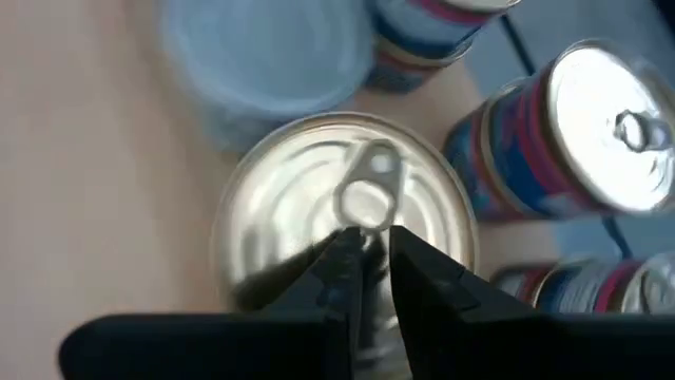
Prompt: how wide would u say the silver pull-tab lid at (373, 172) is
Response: Approx. 2.1 centimeters.

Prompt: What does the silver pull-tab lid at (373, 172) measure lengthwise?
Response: Approx. 3.1 centimeters.

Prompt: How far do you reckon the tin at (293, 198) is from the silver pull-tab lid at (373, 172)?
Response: Approx. 2.9 centimeters.

